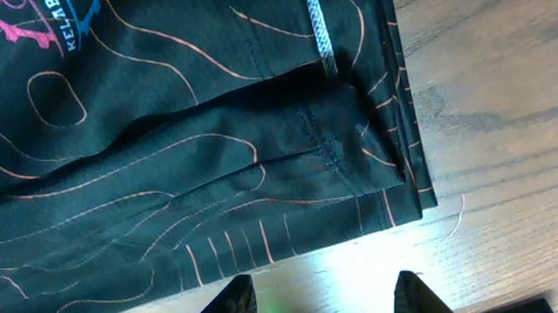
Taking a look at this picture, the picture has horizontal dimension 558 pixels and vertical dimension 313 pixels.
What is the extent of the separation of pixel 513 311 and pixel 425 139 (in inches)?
7.25

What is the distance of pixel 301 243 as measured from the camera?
19.2 centimetres

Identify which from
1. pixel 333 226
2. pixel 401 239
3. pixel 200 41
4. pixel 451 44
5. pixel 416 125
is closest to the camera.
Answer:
pixel 200 41

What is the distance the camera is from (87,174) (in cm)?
14.5

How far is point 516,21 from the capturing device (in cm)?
13.5

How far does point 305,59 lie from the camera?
0.127 meters

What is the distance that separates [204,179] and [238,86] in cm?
3.8

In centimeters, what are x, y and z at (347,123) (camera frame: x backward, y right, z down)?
(-13.4, 2.3, -1.1)

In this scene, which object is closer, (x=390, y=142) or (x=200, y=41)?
(x=200, y=41)

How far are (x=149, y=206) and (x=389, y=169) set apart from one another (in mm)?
89

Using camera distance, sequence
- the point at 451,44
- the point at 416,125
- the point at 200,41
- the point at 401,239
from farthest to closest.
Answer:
the point at 401,239
the point at 416,125
the point at 451,44
the point at 200,41

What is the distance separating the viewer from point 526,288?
10.05 inches

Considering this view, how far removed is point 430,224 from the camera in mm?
203

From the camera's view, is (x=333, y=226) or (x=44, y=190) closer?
(x=44, y=190)

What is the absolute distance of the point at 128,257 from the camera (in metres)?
0.189

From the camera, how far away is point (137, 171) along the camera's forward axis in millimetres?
145

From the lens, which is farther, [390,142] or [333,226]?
[333,226]

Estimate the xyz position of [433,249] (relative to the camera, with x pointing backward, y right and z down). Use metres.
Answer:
(-0.217, 0.084, 0.051)

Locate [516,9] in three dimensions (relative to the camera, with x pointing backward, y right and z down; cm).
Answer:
(-13.2, 8.0, -5.0)

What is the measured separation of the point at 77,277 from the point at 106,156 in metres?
0.084

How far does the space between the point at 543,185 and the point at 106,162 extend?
19.3cm

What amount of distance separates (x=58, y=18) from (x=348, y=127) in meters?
0.089

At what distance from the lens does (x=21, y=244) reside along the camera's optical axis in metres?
0.162
